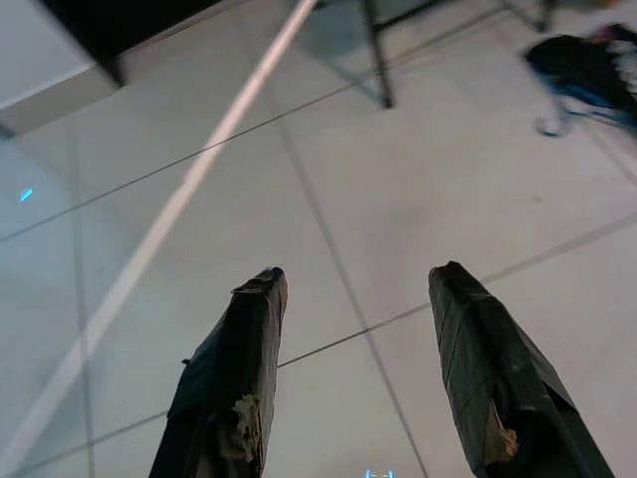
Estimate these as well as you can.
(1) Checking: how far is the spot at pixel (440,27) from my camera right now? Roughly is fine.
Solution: 931 mm
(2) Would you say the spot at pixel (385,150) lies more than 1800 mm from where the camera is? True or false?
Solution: False
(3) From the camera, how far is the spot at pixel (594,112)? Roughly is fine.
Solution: 781 mm
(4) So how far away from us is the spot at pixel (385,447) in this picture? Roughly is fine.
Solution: 613 mm
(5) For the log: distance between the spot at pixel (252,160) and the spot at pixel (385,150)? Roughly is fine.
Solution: 290 mm
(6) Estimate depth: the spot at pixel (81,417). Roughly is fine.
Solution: 737 mm
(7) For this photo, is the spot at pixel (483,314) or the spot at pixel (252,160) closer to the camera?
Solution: The spot at pixel (483,314)
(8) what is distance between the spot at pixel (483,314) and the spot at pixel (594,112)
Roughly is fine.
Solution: 907 mm
